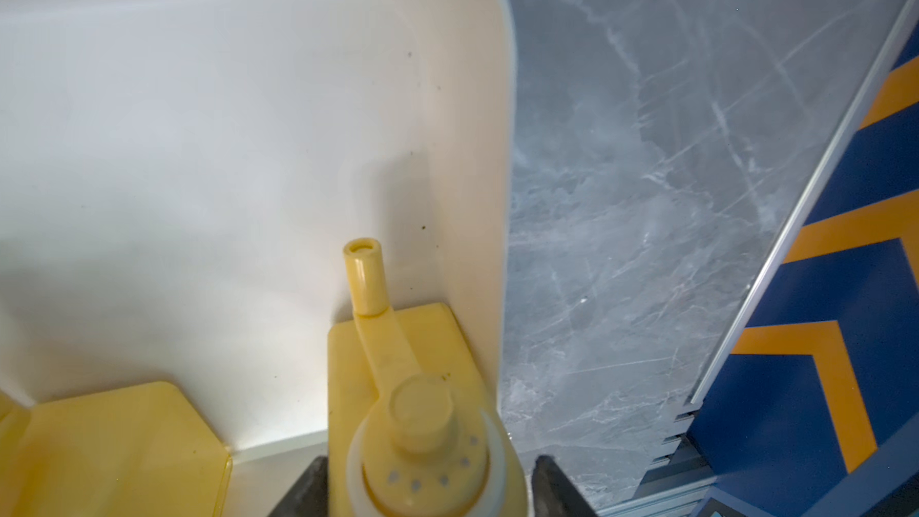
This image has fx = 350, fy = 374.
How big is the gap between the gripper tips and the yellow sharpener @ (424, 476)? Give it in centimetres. 3.4 centimetres
